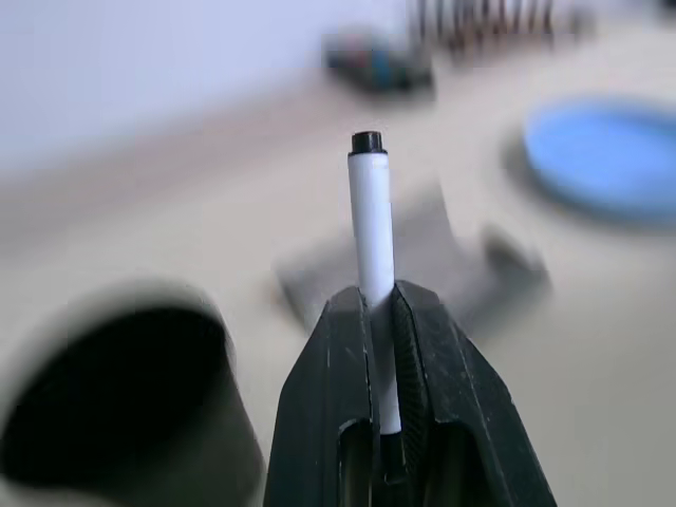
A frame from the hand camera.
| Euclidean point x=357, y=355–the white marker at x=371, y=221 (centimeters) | 3.5 |
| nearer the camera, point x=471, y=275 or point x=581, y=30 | point x=471, y=275 |
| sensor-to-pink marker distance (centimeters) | no pink marker in view |
